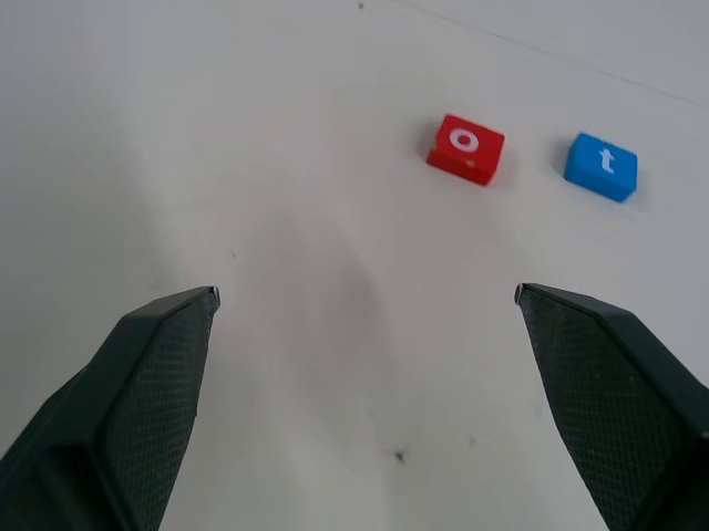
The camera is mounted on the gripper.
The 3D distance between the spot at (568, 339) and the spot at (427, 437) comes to 0.07 meters.
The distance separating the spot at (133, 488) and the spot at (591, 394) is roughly 0.07 meters.
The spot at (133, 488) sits 0.06 meters from the camera.
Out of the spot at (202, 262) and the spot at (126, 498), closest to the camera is the spot at (126, 498).
